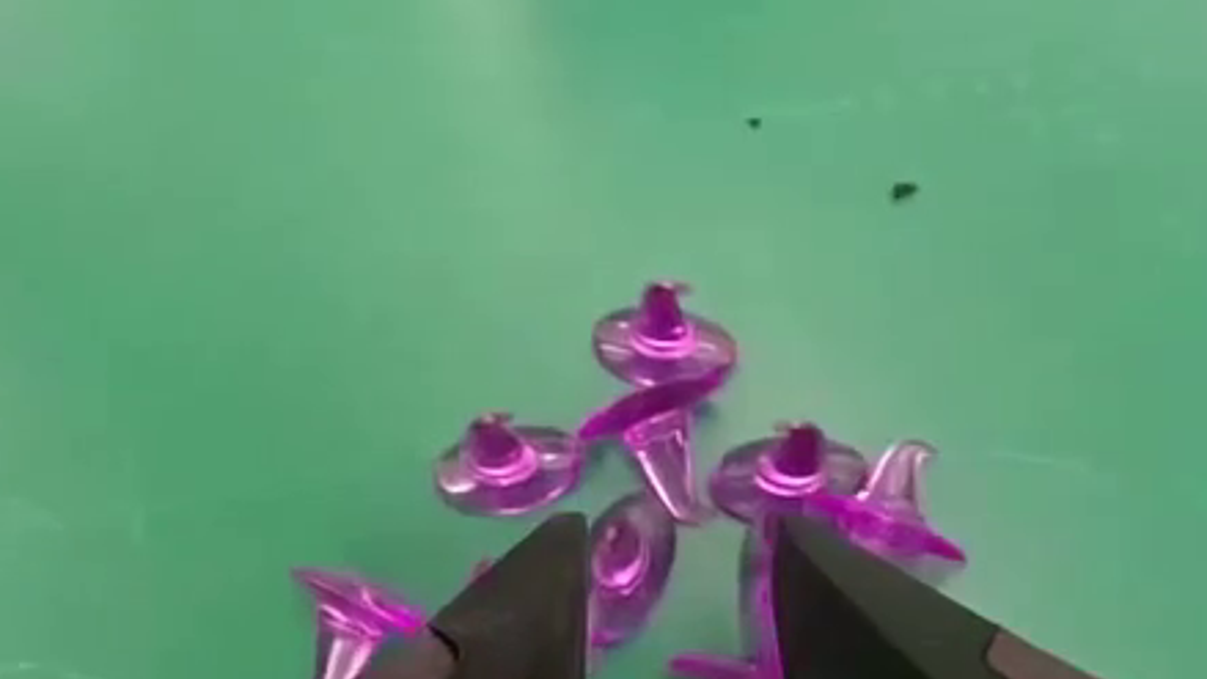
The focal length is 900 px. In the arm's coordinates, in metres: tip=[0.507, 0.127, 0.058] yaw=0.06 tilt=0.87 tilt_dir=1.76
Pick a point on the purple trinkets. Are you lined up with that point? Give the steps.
Purple trinkets: pixel (661, 493)
Spot straight below the gripper: (697, 620)
Gap right in the image ≈ -0.005 m
Gap up in the image ≈ 0.020 m
Image right, in the arm's axes = (cos(yaw), sin(yaw)) = (cos(0.06), sin(0.06)) = (0.998, 0.060)
Image up, in the arm's axes = (-sin(yaw), cos(yaw)) = (-0.060, 0.998)
Move = gap right * image right + gap up * image up = -0.005 * (0.998, 0.060) + 0.020 * (-0.060, 0.998) = (-0.006, 0.020) m
New position = tip + move = (0.507, 0.127) + (-0.006, 0.020) = (0.501, 0.147) m
Distance to move = sqrt((-0.006)^2 + 0.020^2) = 0.021 m
Lined up (within 0.02 m)? 0.021 >= 0.02, so no
